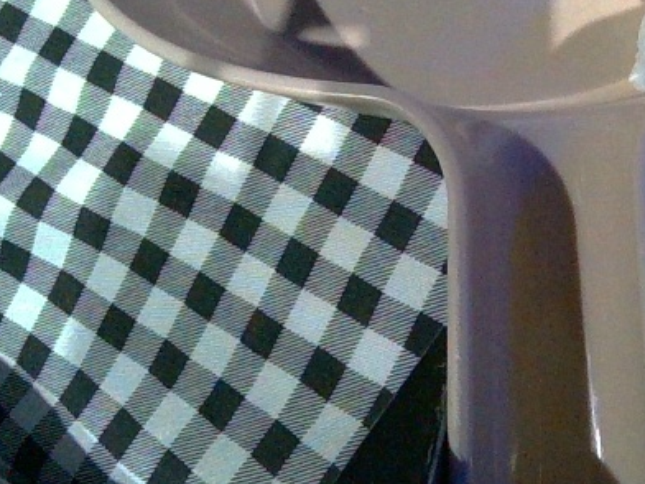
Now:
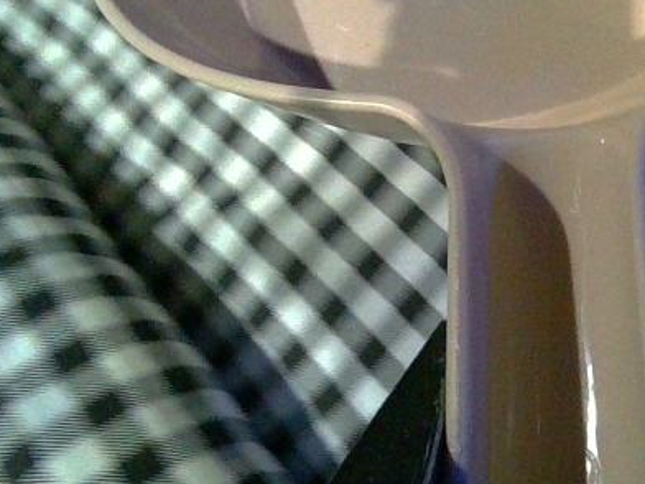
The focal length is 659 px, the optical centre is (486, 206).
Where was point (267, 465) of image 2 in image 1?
out of view
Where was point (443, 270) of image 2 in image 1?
[171, 211]
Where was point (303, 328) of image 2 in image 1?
[34, 321]
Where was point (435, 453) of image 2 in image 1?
on the gripper
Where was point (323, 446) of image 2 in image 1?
[77, 449]
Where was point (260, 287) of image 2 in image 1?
out of view
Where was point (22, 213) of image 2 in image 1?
out of view
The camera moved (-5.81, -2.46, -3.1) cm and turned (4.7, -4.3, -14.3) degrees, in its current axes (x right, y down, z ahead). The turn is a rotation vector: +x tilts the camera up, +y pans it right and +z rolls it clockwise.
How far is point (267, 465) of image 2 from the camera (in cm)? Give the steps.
Same point in image 1: out of view, so can't triangulate
Depth by eye ~ 18.1 cm
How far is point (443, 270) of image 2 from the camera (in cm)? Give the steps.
Same point in image 1: (171, 211)
Lens distortion: small
Without the rotation = (171, 211) rotated by (-4.7, 4.3, 14.3) degrees = (231, 194)
Shift in x = 231 - 443 = -212 px
Pixels from centre = 231 - 486 = -255 px
Depth = (focal length * move right - pixels from centre * move ahead) / shift = (659 * (-5.81) - (-255) * (-3.1)) / (-212) = (-3828.79 - 790.5) / (-212) = -4619.29 / (-212) = 21.8 cm
